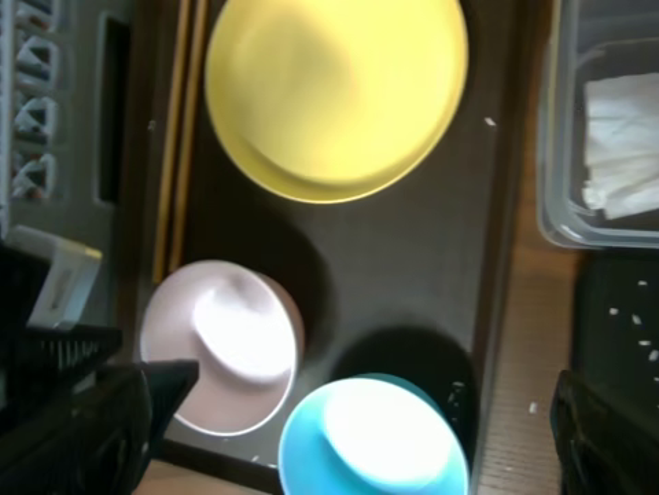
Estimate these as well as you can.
Now determine: point (267, 338) or point (580, 54), which is farther from the camera? point (267, 338)
Estimate the distance that separates point (580, 54) and point (367, 446). roughly 11.6 inches
Figure out whether point (645, 369) or point (367, 446) is nearer the camera. point (645, 369)
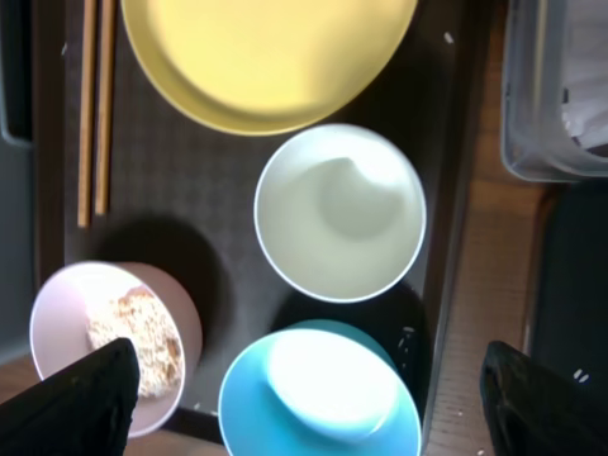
Now determine: point (14, 221) or point (580, 279), which is farther from the camera? point (14, 221)
Estimate the distance that separates point (158, 281) and point (34, 58). roughly 7.5 inches
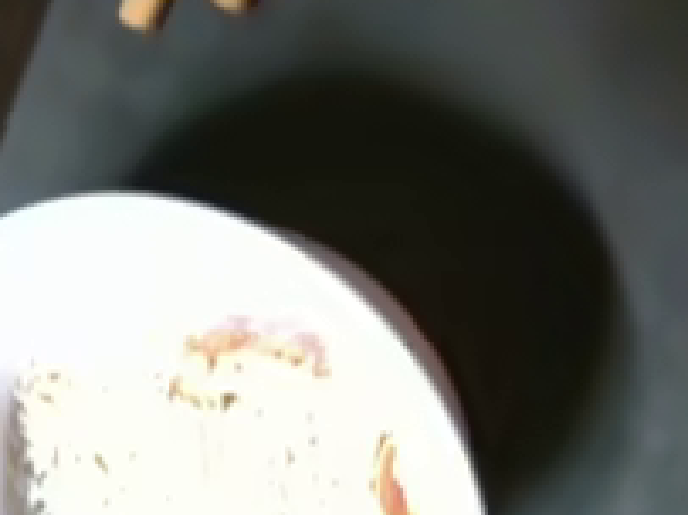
Estimate the distance that separates point (354, 442) and point (672, 66). roughly 3.5 inches
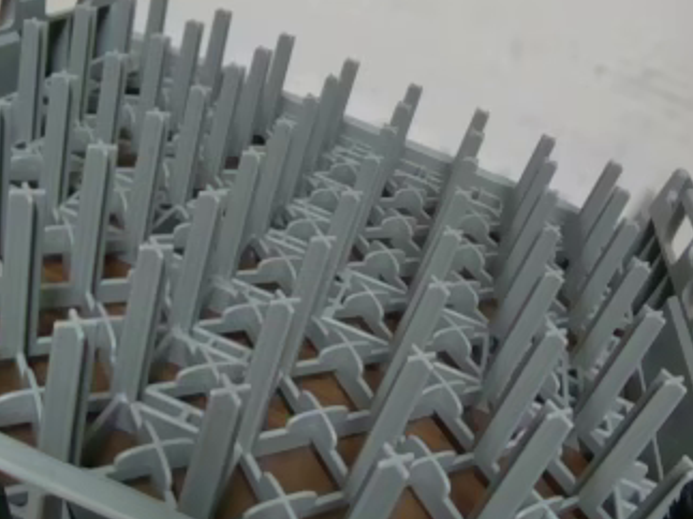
Estimate the distance that separates point (518, 104) and point (468, 314). roughly 8.7 inches
